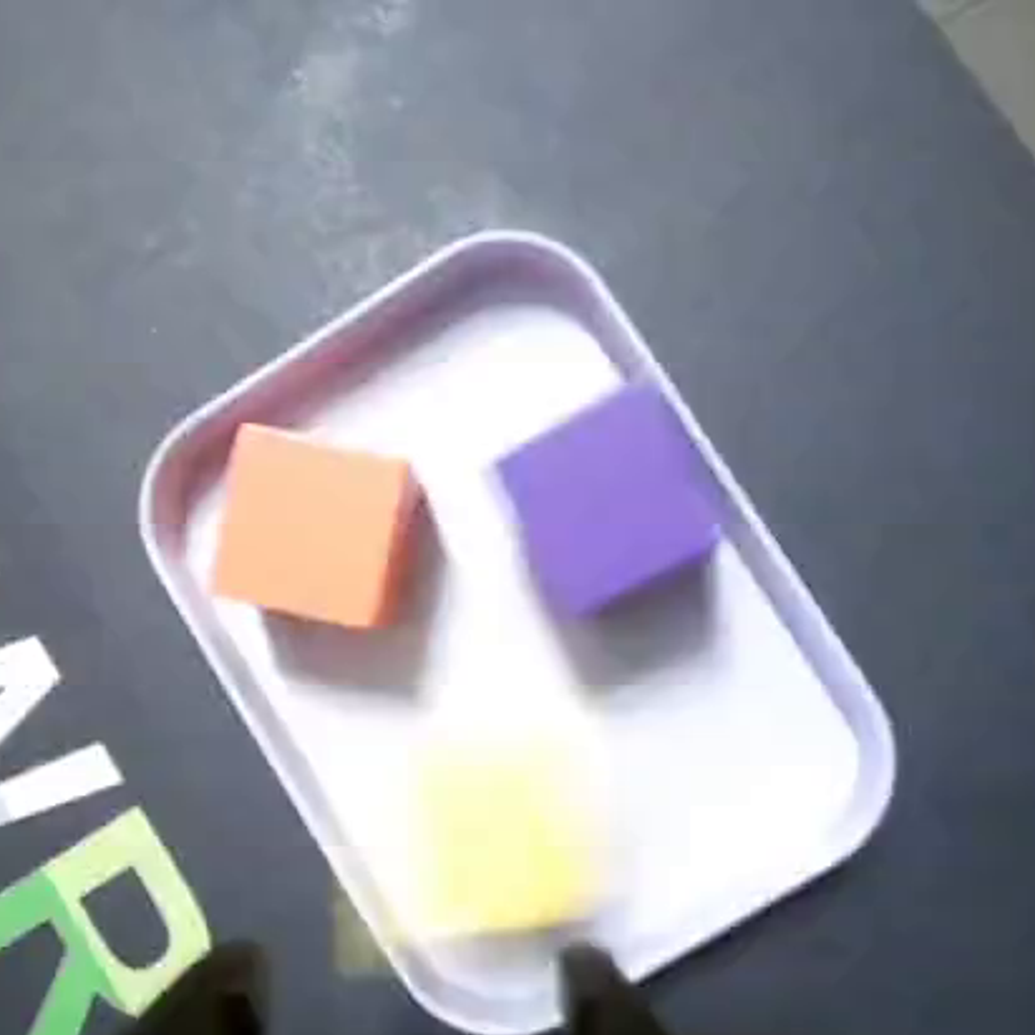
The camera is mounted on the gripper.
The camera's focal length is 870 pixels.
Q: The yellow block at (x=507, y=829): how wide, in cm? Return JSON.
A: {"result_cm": 2.7}
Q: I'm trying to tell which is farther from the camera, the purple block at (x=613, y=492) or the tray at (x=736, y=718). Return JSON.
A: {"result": "tray"}
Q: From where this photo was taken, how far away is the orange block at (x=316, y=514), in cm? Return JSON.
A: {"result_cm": 11.8}
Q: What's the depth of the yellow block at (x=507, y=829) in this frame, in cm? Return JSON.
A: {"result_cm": 13.9}
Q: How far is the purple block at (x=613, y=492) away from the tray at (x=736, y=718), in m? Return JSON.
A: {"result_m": 0.046}
